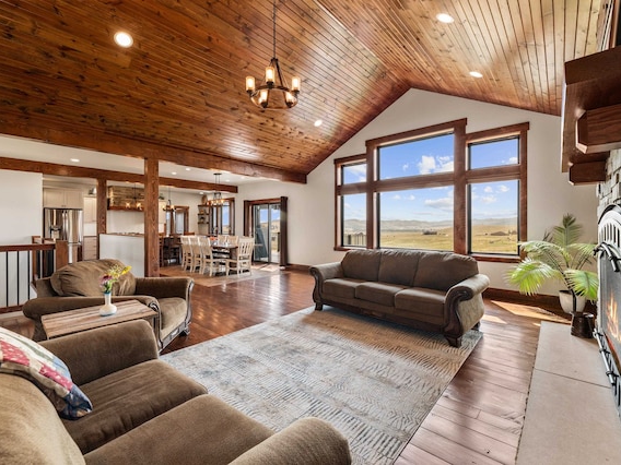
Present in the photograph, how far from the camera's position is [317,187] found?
26.4 feet

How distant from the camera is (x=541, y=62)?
9.57 ft

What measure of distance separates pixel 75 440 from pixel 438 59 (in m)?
4.90

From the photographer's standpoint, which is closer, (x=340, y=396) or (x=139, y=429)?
(x=139, y=429)

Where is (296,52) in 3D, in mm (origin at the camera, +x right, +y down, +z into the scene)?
(-187, -2611, 4337)

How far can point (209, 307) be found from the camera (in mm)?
4612

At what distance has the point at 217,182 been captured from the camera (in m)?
9.98

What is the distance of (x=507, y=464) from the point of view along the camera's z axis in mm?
1527

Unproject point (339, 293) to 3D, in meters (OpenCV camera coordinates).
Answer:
(0.41, 0.83, 4.07)

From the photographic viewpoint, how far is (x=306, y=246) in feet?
27.3

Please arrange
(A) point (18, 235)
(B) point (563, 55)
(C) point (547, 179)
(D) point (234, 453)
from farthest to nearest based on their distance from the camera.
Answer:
(A) point (18, 235) → (C) point (547, 179) → (B) point (563, 55) → (D) point (234, 453)

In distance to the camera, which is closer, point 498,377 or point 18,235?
point 498,377

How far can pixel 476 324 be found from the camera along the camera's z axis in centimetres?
343

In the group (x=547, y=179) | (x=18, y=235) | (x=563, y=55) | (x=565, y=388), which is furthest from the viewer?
(x=18, y=235)

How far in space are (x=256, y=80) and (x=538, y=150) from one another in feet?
15.0

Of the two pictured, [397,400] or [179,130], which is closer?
[397,400]

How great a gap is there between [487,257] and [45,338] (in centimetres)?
589

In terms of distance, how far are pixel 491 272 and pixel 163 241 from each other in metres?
8.60

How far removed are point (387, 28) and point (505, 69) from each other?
4.93 ft

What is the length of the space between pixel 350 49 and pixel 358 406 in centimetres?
467

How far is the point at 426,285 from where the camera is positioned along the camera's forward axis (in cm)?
374

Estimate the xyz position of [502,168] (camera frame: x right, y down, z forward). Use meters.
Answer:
(3.31, -1.10, 4.95)

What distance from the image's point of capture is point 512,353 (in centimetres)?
281
